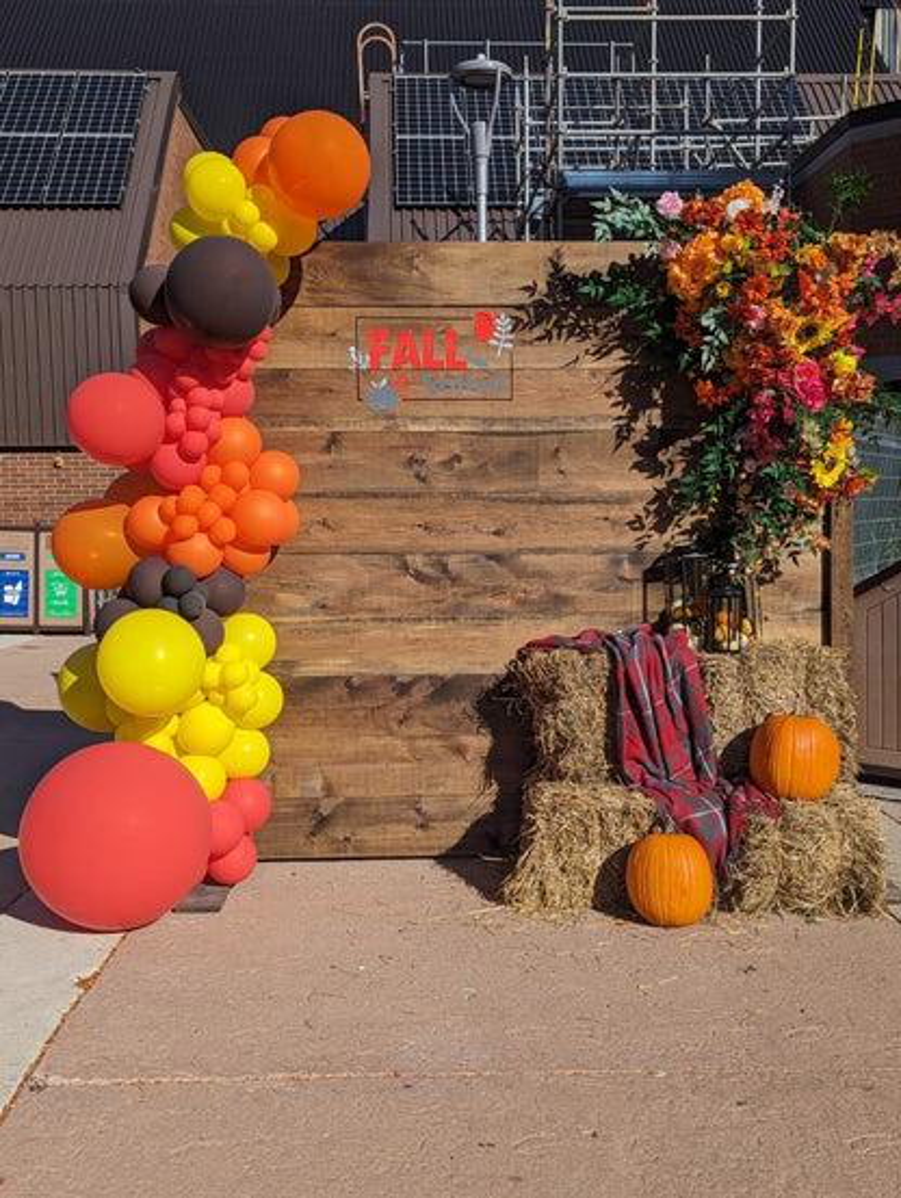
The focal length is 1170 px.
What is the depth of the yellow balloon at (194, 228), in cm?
484.8
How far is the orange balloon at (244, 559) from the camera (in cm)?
495.3
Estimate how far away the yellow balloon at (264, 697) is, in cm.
503.1
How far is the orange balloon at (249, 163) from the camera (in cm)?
482.0
